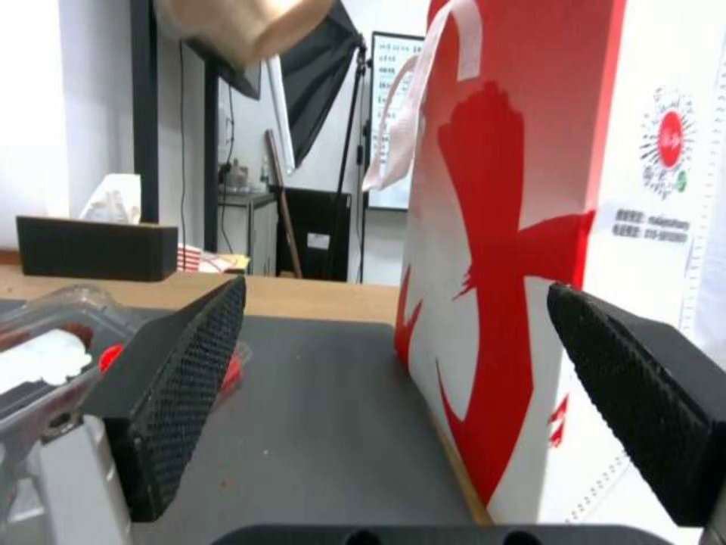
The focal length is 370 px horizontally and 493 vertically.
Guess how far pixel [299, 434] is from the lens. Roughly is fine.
32 centimetres.
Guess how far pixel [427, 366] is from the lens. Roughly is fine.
36 centimetres.
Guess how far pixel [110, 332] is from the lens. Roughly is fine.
39 centimetres.
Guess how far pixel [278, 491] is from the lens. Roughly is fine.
26 centimetres.
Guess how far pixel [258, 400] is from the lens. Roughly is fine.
36 centimetres.
